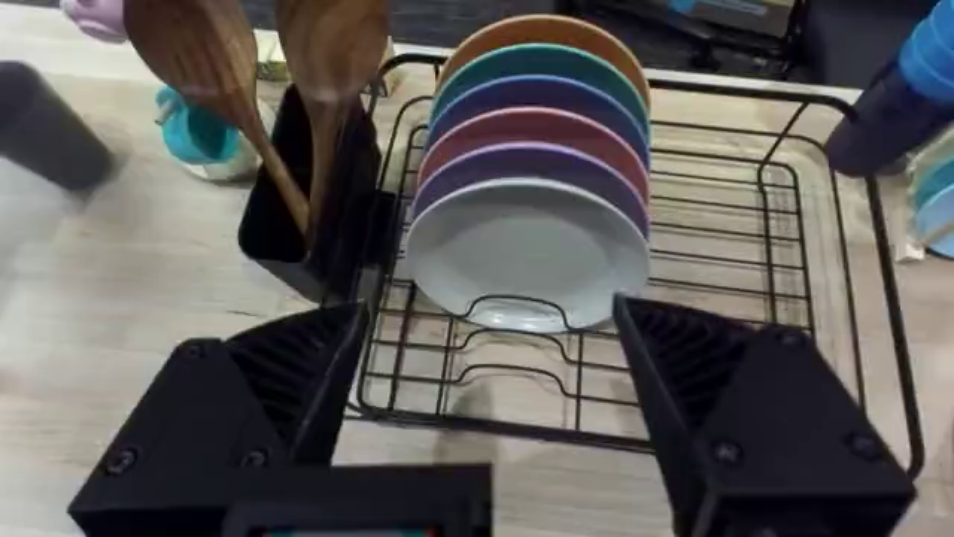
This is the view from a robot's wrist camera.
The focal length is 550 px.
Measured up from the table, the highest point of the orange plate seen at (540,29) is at 16.5 centimeters.
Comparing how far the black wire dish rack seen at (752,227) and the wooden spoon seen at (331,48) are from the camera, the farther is the black wire dish rack.
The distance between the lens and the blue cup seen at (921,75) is 41.0 centimeters.
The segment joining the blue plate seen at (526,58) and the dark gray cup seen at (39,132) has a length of 39.4 centimeters.
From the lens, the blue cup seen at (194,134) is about 45.0 centimeters away.
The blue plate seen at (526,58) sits 37.2 centimeters from the camera.
